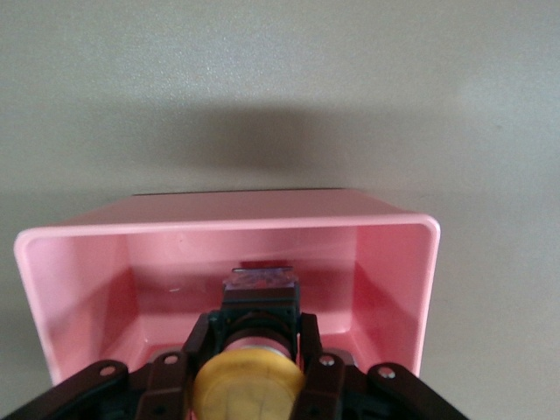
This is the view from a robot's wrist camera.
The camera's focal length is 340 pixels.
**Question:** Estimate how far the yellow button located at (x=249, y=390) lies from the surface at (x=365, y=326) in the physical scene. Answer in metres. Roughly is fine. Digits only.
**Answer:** 0.10

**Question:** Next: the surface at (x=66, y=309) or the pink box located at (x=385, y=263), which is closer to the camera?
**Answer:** surface at (x=66, y=309)

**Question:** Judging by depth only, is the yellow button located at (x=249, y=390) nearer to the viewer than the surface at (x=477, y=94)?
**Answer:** yes

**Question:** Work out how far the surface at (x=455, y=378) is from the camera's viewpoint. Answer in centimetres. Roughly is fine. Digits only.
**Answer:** 23

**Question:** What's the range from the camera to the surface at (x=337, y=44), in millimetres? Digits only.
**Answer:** 164

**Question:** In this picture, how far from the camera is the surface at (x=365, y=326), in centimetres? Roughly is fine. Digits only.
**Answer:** 19

